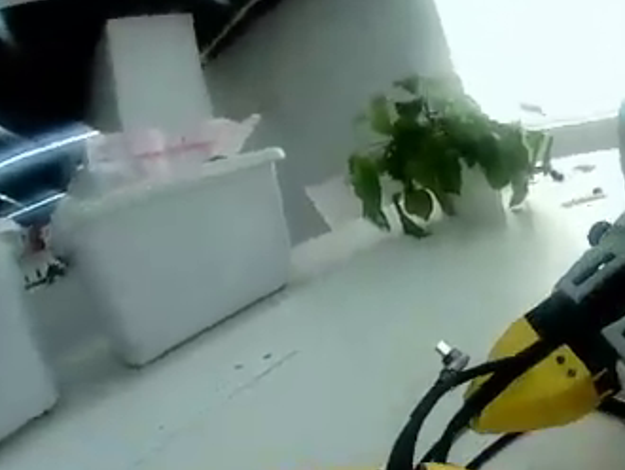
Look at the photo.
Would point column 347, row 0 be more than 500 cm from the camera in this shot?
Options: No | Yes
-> No
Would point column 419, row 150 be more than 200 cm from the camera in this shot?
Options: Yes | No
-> No
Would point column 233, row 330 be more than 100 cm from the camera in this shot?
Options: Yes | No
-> No
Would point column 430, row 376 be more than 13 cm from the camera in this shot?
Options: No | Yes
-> Yes
